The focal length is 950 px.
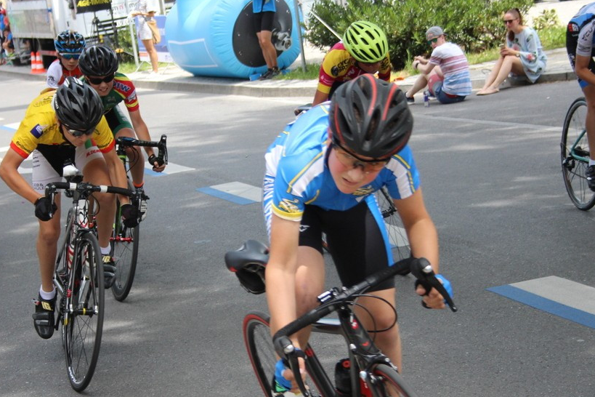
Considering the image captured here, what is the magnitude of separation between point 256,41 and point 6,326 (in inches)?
564

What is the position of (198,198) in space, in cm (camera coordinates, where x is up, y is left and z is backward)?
(0, 106, -1020)

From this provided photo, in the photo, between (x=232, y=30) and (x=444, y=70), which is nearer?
(x=444, y=70)

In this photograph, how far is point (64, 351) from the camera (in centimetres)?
572

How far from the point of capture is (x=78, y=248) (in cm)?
548

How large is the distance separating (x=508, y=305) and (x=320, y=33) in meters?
14.4

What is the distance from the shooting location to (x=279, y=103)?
56.4ft

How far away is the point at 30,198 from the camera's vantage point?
18.0ft

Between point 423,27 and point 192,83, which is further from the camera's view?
point 192,83

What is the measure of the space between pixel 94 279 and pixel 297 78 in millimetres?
14267

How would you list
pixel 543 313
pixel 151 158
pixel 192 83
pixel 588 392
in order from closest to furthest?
1. pixel 588 392
2. pixel 543 313
3. pixel 151 158
4. pixel 192 83

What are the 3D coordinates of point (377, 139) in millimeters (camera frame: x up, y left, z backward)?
(188, -254, -3027)

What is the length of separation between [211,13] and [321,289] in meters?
16.9

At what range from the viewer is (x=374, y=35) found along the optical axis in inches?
253

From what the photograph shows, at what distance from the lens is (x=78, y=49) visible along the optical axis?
7908 millimetres

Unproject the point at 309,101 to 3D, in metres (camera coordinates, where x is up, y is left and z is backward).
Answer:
(1.76, -0.21, -17.23)

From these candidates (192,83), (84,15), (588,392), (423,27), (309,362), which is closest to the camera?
(309,362)

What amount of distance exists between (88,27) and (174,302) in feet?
81.7

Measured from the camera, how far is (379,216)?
3830mm

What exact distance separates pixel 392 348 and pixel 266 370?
0.75 m

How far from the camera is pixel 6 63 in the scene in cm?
3923

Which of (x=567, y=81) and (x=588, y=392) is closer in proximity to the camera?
(x=588, y=392)

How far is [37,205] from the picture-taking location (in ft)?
17.1
